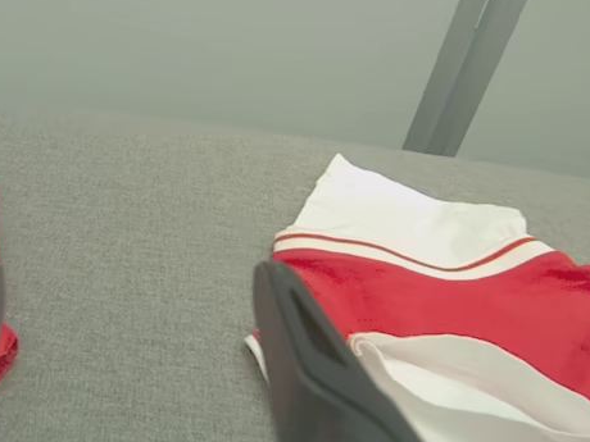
From the lens, pixel column 46, row 420 is about 227 mm away.
By my estimate, pixel column 353, row 99 is 844 mm from the camera.
The camera's distance to pixel column 160, row 436 comes out to 239 mm.
The additional distance from the camera to pixel column 196, row 109, beyond pixel column 394, row 183, is 360 mm.
